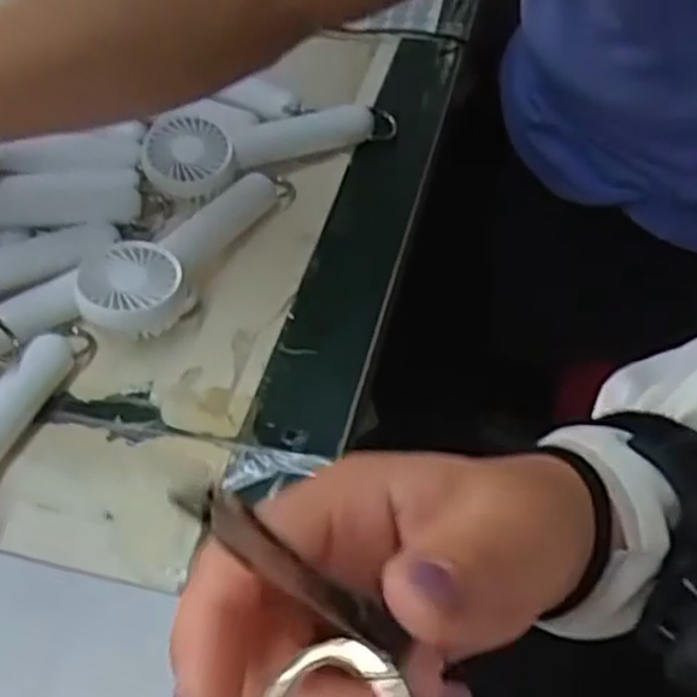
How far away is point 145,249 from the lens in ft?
1.489

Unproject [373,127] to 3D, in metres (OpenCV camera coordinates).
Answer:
(0.016, -0.144, 0.547)

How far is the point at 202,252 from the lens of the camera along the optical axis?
1.578 ft

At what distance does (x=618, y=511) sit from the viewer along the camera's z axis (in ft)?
0.827

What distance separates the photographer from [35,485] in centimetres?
40.4

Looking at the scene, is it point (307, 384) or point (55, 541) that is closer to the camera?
point (55, 541)

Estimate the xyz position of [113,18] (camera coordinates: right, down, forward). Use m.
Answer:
(-0.105, -0.148, 0.371)

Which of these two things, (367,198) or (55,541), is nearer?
(55,541)

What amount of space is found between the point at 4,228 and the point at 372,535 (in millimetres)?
365

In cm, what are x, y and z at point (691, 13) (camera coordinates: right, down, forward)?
(19.9, -19.4, 49.7)

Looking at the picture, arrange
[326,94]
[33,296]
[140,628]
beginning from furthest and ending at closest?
[326,94], [33,296], [140,628]

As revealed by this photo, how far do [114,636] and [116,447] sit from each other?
98 mm

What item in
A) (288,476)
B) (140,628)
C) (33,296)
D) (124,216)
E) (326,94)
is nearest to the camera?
(140,628)

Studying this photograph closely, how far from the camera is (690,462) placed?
0.900ft

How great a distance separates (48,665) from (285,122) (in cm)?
35.2

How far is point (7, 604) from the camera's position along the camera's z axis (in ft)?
1.216

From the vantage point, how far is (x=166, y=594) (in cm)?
36.4

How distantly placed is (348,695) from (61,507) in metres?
0.258

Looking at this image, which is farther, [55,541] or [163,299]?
[163,299]

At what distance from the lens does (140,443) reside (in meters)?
0.417

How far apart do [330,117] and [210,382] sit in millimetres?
205

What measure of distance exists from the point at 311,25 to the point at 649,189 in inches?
12.25

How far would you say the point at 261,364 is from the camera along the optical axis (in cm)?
43.8
